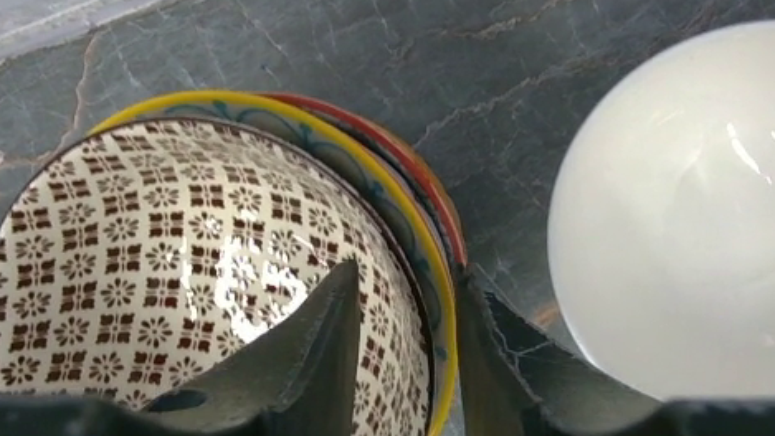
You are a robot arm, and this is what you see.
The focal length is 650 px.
| end effector tip to the plain white bowl at (747,230) distance | 122 millimeters |
| the brown-patterned bowl at (171,238) observed depth | 177 millimeters |
| the brown-patterned bowl at (171,238) L/R | Left |
